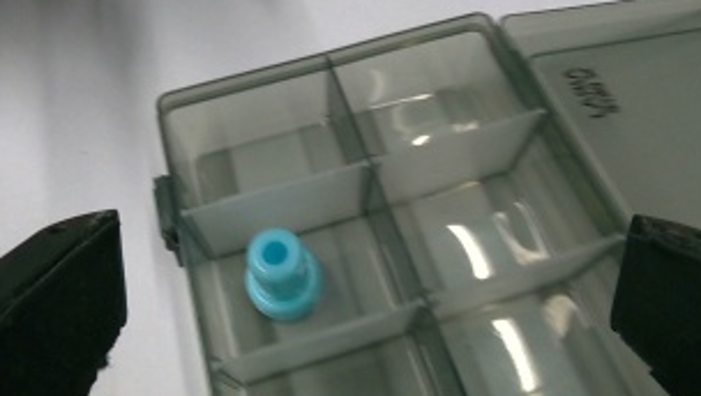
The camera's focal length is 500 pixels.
Does point x=607, y=42 sit beyond the 150 mm mark from the camera? True or false?
=> True
What's the z-distance of point x=319, y=185 from the camera, in millimeters? Leave out the unit.
=> 166
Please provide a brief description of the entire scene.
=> An open, translucent grey plastic organiser with several compartments rests on a pale surface. One compartment holds a light blue object with a hole in its top, while the other visible compartments appear empty. Dark gripper fingers are visible at the left and right edges of the image.
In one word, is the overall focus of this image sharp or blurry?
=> Blurry
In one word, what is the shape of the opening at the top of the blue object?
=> Round
Depth of point x=252, y=51 minus depth of the small blue plug seen at x=277, y=272, in millimeters? Leave out the unit.
=> 88
